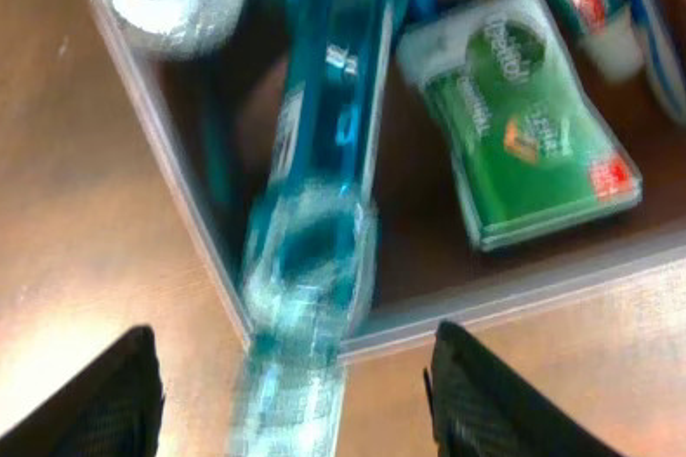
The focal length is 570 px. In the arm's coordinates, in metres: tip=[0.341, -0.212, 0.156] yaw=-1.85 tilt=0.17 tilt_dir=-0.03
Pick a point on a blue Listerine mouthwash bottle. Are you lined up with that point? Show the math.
Blue Listerine mouthwash bottle: at (311, 221)
Going straight down, the gripper lands at: (307, 228)
Error right in the image ≈ 0.001 m
Error up in the image ≈ 0.001 m
Image right, in the arm's axes = (cos(yaw), sin(yaw)) = (cos(-1.85), sin(-1.85)) = (-0.276, -0.961)
Image up, in the arm's axes = (-sin(yaw), cos(yaw)) = (0.961, -0.276)
Move = error right × image right + error up × image up = 0.001 × (-0.276, -0.961) + 0.001 × (0.961, -0.276) = (0.001, -0.001) m
New position = tip + move = (0.341, -0.212) + (0.001, -0.001) = (0.342, -0.213) m
Length of the move = √(0.001² + (-0.001)²) = 0.001 m
Lined up (within 0.02 m)? 0.001 < 0.02, so yes
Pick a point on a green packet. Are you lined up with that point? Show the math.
Green packet: at (547, 176)
Going straight down, the gripper lands at: (307, 228)
Error right in the image ≈ 0.080 m
Error up in the image ≈ -0.003 m
Image right, in the arm's axes = (cos(yaw), sin(yaw)) = (cos(-1.85), sin(-1.85)) = (-0.276, -0.961)
Image up, in the arm's axes = (-sin(yaw), cos(yaw)) = (0.961, -0.276)
Move = error right × image right + error up × image up = 0.080 × (-0.276, -0.961) + (-0.003) × (0.961, -0.276) = (-0.025, -0.076) m
New position = tip + move = (0.341, -0.212) + (-0.025, -0.076) = (0.316, -0.288) m
Length of the move = √((-0.025)² + (-0.076)²) = 0.080 m
Lined up (within 0.02 m)? 0.080 ≥ 0.02, so no
